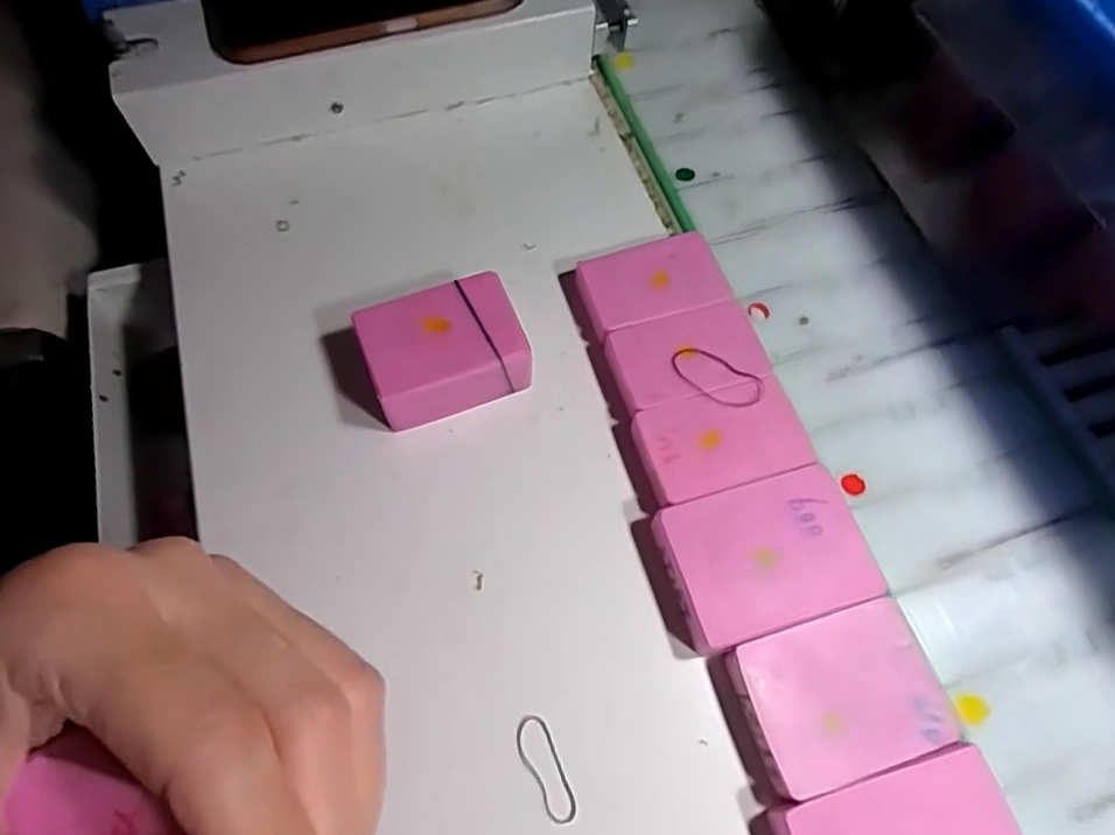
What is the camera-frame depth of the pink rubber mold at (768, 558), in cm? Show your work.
Edge pixels: (672, 587), (857, 522)
Actual span parallel to the image plane ≈ 8.0 cm
Span in pixels = √((857 - 672)² + (587 - 522)²) = 196 px
Focal length ≈ 680 px
Distance = focal length · actual span / span in pixels = 680 · 8.0 / 196 = 27.8 cm
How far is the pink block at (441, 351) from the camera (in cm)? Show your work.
Edge pixels: (369, 376), (521, 325)
Actual span parallel to the image plane ≈ 7.3 cm
Span in pixels = √((521 - 369)² + (376 - 325)²) = 160 px
Distance = focal length · actual span / span in pixels = 680 · 7.3 / 160 = 31.0 cm
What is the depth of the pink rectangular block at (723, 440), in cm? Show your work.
Edge pixels: (642, 462), (798, 416)
Actual span parallel to the image plane ≈ 7.2 cm
Span in pixels = √((798 - 642)² + (462 - 416)²) = 163 px
Distance = focal length · actual span / span in pixels = 680 · 7.2 / 163 = 30.0 cm
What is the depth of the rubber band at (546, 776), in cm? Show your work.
Edge pixels: (524, 716), (565, 825)
Actual span parallel to the image plane ≈ 4.3 cm
Span in pixels = √((565 - 524)² + (825 - 716)²) = 116 px
Distance = focal length · actual span / span in pixels = 680 · 4.3 / 116 = 25.2 cm
